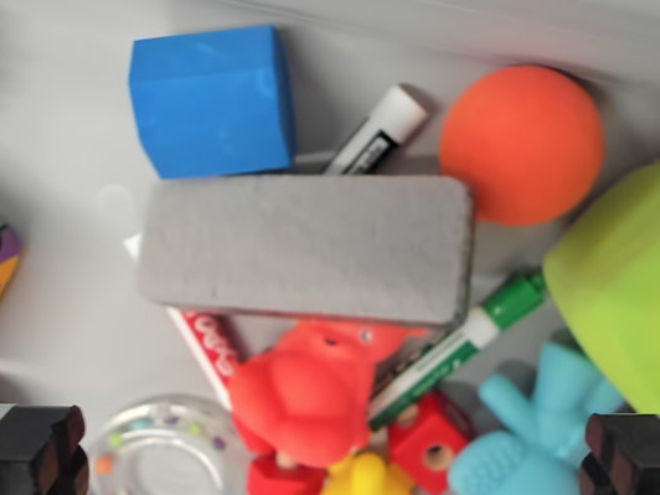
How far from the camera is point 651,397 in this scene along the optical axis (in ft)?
0.70

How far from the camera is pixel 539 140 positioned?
21.8 cm

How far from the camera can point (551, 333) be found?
0.29 m

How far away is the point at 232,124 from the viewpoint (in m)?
0.22

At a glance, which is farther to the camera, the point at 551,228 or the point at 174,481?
the point at 174,481

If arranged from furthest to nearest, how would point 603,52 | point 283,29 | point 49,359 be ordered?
point 49,359, point 283,29, point 603,52

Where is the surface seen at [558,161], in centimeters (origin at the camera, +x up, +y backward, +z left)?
(3.0, -22.0, -8.0)

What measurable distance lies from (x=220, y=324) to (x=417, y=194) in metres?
0.12

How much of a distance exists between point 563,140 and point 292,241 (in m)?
0.10

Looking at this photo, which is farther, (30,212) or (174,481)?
(174,481)

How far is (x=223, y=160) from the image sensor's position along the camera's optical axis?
0.24 meters

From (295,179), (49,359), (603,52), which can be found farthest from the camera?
(49,359)

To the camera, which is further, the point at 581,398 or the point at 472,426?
the point at 472,426

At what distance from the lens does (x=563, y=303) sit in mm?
239

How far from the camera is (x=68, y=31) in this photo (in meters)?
0.27

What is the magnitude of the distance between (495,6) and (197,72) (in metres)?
0.10

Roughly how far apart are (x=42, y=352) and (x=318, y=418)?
143 mm

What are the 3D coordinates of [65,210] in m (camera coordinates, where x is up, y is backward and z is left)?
(0.017, -0.286, 0.119)

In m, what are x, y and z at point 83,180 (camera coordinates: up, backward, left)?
(0.030, -0.282, 0.109)

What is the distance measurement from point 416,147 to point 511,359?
111 mm

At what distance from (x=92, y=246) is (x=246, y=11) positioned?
0.409 feet

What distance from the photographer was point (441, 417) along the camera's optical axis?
27.6 centimetres

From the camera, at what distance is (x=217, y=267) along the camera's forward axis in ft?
0.77
